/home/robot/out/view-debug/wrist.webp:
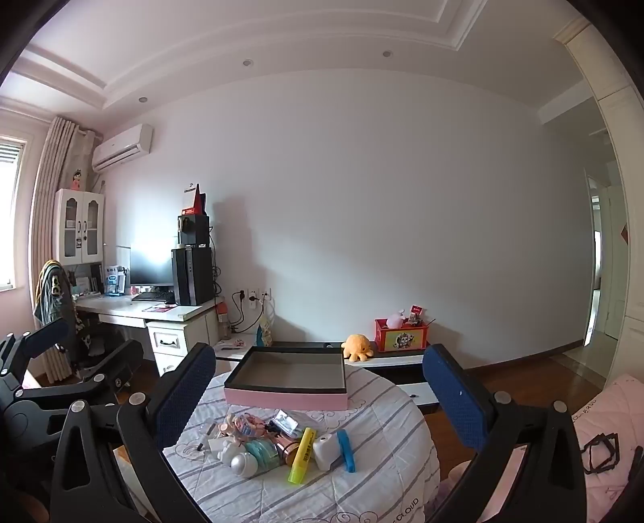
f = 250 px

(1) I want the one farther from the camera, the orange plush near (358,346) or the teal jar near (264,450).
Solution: The orange plush
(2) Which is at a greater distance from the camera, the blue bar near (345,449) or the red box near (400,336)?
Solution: The red box
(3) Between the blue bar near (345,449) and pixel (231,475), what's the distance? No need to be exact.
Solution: 20 centimetres
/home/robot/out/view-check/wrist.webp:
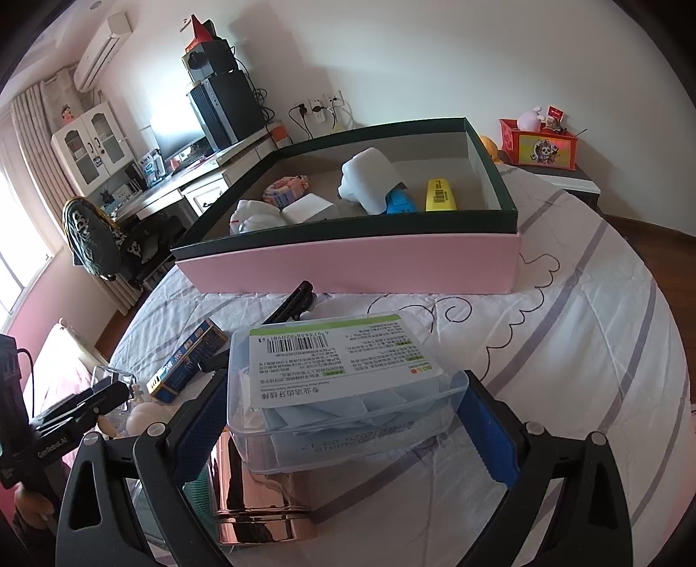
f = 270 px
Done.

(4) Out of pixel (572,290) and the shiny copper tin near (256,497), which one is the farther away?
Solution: Pixel (572,290)
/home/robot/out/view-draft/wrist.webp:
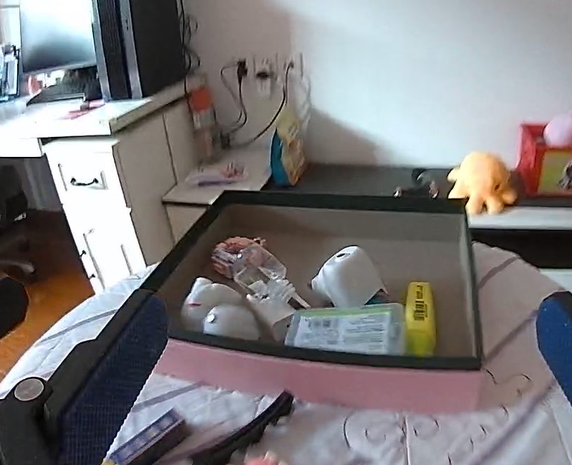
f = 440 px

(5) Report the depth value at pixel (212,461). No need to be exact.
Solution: 27 centimetres
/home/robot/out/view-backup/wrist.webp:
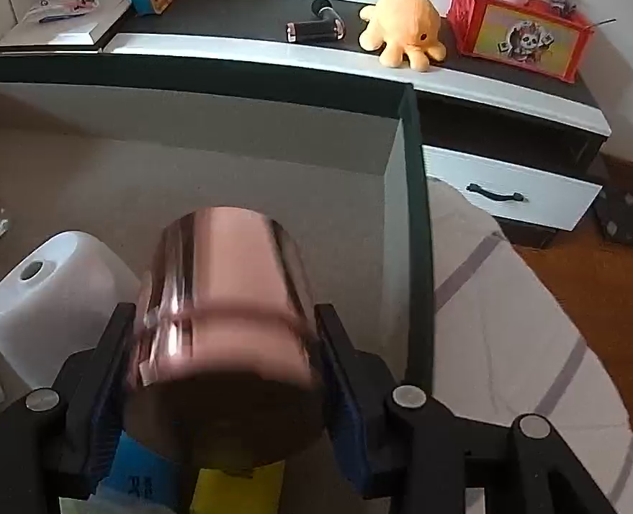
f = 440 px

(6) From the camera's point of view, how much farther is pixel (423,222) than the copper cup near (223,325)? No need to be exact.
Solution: 6 centimetres
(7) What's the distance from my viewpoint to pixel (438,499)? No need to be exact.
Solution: 6 centimetres
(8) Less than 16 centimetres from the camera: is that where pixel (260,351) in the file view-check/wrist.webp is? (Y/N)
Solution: Y
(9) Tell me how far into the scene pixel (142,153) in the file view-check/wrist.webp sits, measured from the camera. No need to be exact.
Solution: 152 centimetres
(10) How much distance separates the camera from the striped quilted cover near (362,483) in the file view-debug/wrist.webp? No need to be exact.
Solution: 28 centimetres
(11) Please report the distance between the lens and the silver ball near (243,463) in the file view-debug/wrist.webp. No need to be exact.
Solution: 29 centimetres
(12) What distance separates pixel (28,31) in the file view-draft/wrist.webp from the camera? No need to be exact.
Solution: 149 centimetres
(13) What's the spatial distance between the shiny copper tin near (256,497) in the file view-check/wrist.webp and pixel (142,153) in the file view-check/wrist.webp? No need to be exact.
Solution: 253 centimetres
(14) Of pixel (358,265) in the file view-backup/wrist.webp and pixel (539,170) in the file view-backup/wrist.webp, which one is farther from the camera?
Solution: Pixel (539,170) in the file view-backup/wrist.webp
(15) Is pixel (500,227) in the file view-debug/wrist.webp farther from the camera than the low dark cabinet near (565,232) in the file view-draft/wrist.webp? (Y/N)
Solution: Y
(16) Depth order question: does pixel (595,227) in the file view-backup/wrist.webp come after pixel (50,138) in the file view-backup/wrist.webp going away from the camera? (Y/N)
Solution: Y
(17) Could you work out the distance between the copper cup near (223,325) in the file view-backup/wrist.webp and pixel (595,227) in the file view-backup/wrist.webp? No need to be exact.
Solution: 148 centimetres
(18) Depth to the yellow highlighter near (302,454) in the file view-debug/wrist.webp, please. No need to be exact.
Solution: 32 centimetres
